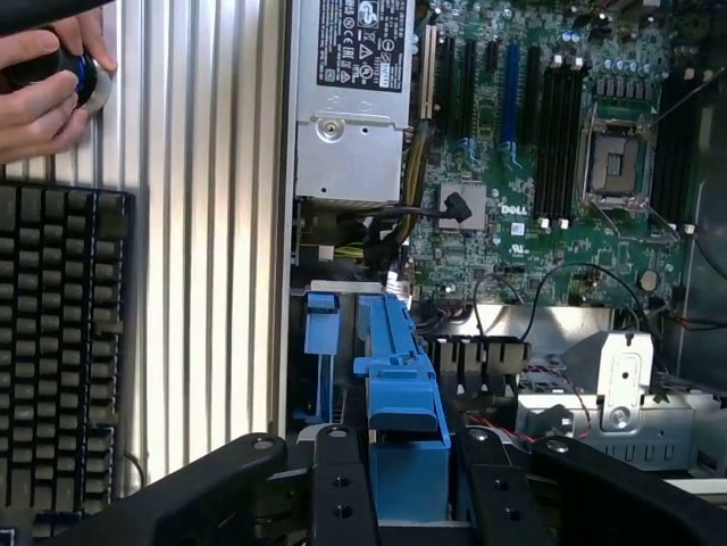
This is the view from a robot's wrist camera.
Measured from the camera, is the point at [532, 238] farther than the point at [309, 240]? Yes.
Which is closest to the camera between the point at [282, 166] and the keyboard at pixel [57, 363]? Should be the point at [282, 166].
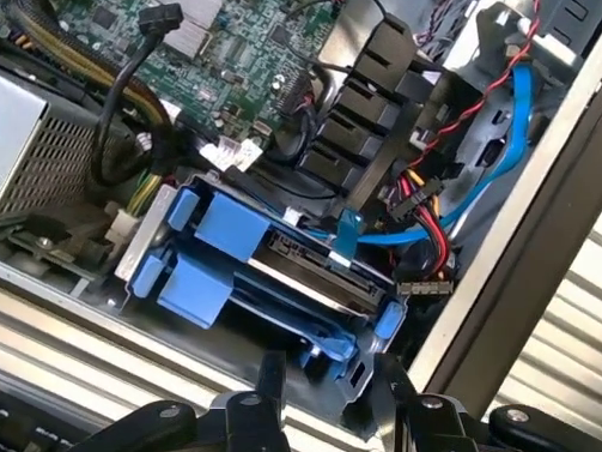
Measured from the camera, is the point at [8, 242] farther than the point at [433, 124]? No.
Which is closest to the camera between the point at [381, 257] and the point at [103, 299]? Should be the point at [103, 299].
